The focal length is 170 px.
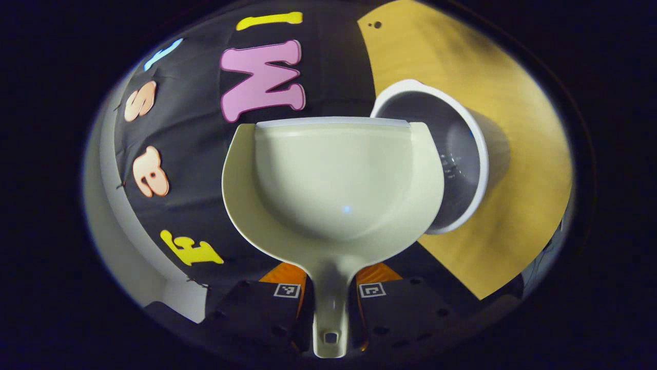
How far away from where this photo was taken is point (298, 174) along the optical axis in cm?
15.6

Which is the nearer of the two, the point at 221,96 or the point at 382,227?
the point at 382,227

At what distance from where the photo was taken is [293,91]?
0.419 meters

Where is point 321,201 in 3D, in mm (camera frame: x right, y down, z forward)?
(-10, 13, 154)

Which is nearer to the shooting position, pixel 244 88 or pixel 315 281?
pixel 315 281

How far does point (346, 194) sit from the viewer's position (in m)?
0.154

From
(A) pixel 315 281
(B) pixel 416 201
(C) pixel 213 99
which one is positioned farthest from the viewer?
(C) pixel 213 99

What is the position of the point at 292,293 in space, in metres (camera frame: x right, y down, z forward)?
(-0.021, 0.062, 0.068)

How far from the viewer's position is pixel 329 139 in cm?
15.6

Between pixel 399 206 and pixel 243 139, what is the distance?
0.577 feet

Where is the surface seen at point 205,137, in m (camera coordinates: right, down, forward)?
(-0.430, -0.196, 0.413)

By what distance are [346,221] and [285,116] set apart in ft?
1.465

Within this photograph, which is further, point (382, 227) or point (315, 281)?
point (382, 227)

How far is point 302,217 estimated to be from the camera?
0.152 m

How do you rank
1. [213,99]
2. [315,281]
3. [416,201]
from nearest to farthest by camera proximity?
[315,281] < [416,201] < [213,99]

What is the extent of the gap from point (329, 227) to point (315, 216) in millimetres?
18

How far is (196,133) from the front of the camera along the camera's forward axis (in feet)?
1.299

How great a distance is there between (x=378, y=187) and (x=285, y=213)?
9.3 cm

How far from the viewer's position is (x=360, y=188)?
15.4 centimetres

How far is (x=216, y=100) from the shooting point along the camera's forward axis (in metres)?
0.357

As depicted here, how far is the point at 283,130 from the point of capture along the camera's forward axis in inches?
6.19

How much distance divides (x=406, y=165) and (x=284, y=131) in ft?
0.425
